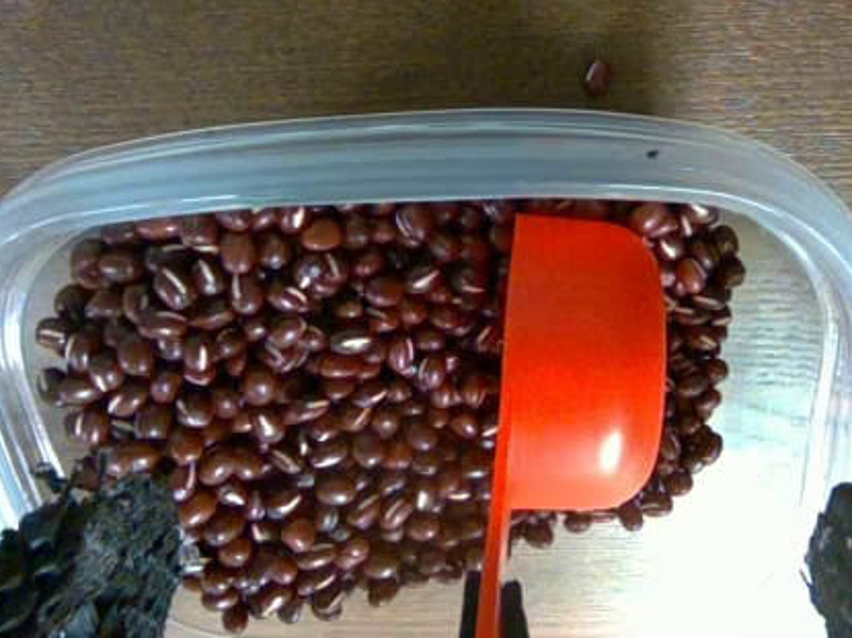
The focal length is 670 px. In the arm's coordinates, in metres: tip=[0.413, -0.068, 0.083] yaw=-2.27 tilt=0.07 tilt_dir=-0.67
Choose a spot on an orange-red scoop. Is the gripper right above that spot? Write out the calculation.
Orange-red scoop: pixel (571, 351)
Where the gripper would land: (505, 431)
Gap right in the picture ≈ 0.010 m
Gap up in the picture ≈ 0.013 m
Picture right, in the arm's axes = (cos(yaw), sin(yaw)) = (cos(-2.27), sin(-2.27)) = (-0.644, -0.765)
Picture up, in the arm's axes = (-sin(yaw), cos(yaw)) = (0.765, -0.644)
Move = gap right × picture right + gap up × picture up = 0.010 × (-0.644, -0.765) + 0.013 × (0.765, -0.644) = (0.004, -0.016) m
Goal = tip + move = (0.413, -0.068) + (0.004, -0.016) = (0.417, -0.084) m
Distance to move = √(0.004² + (-0.016)²) = 0.016 m
Lined up (within 0.02 m)? 0.016 < 0.02, so yes
